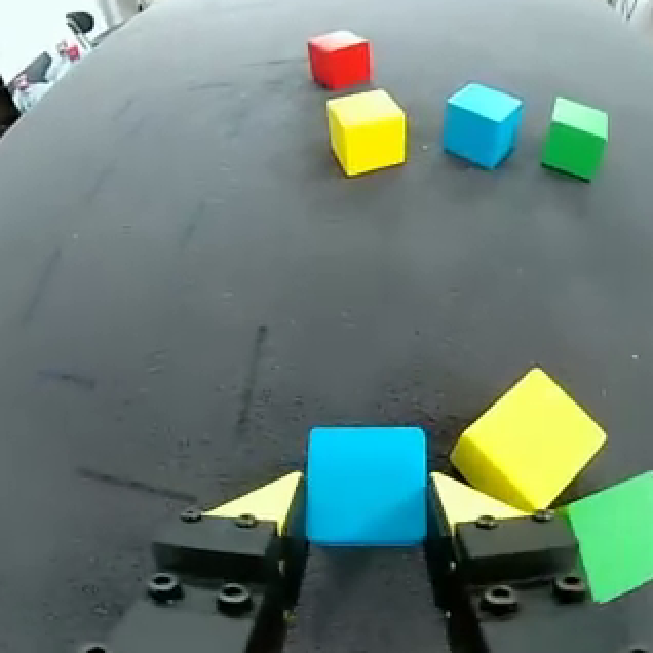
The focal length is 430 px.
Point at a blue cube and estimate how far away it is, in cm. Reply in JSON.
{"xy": [366, 483], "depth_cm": 10.1}
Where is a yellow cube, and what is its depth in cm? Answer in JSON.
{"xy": [528, 440], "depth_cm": 10.5}
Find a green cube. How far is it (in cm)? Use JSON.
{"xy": [623, 532], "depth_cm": 8.8}
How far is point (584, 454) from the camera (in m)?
0.10
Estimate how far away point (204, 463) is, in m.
0.13
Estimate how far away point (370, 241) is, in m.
0.18
